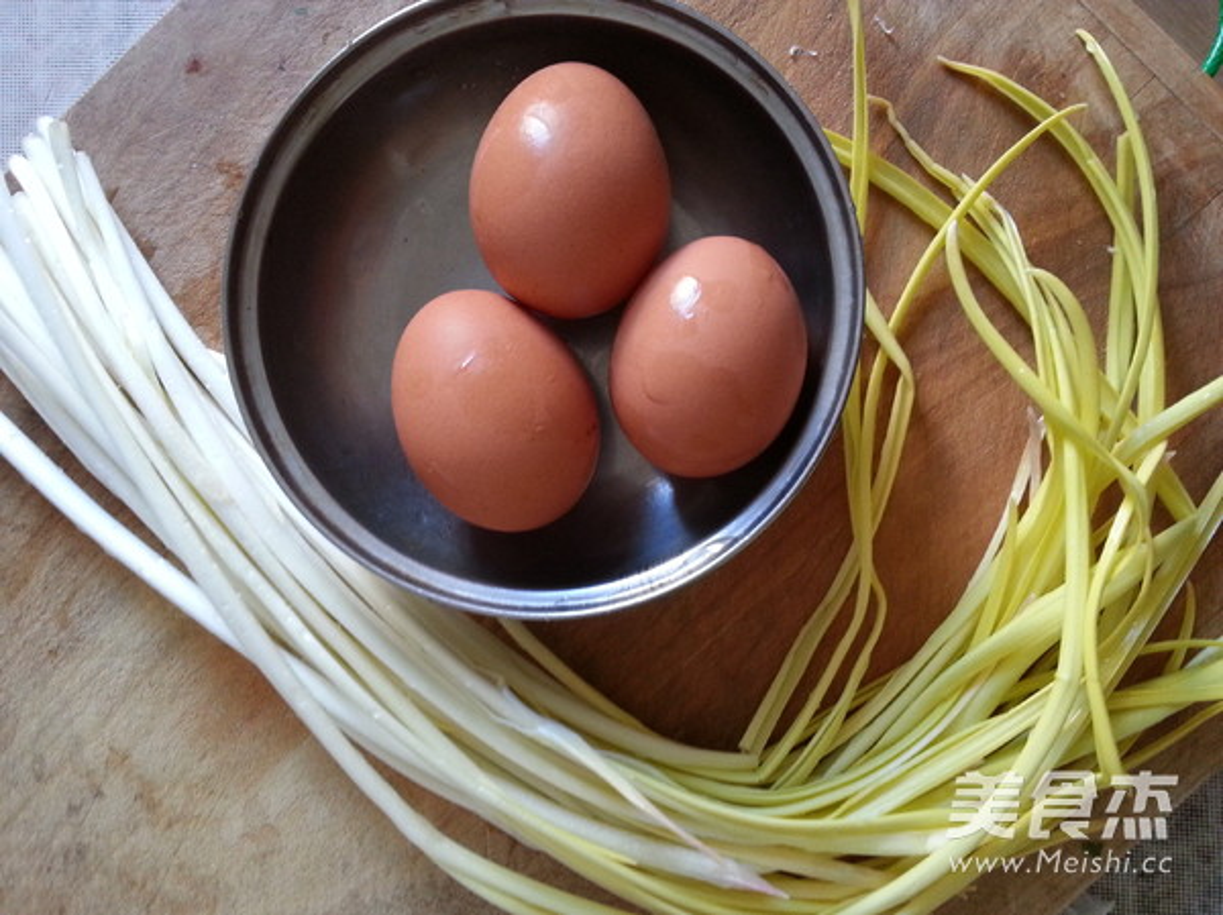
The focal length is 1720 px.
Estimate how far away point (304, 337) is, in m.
0.42
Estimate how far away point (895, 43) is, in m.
0.43
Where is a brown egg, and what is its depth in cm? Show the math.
Location: (569, 192)
Endpoints: (567, 316), (571, 64)
Size in the image = √((571 − 567)² + (316 − 64)²) = 252 px
Real size ≈ 5.6 cm
Distance = focal length × real size / size in the image = 1720 × 5.6 / 252 = 38.2 cm
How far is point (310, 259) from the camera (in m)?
0.42
